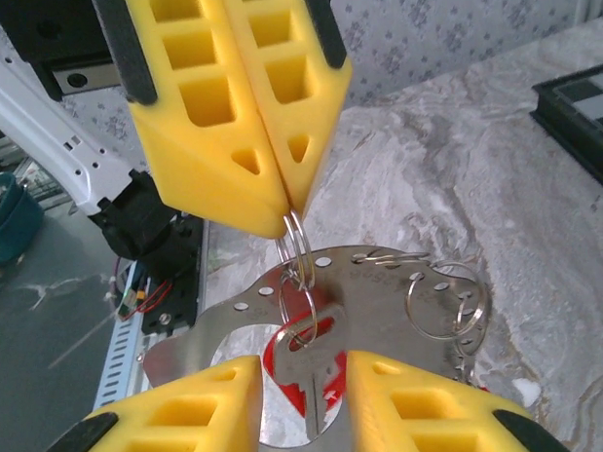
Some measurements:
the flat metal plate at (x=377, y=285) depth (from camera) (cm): 11.6
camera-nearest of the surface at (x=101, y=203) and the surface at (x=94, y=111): surface at (x=101, y=203)
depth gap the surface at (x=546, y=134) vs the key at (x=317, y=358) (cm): 36.9
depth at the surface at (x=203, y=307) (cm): 46.7
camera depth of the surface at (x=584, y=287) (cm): 34.0
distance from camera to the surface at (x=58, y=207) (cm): 77.5
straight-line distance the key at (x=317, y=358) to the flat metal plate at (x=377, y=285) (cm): 2.9
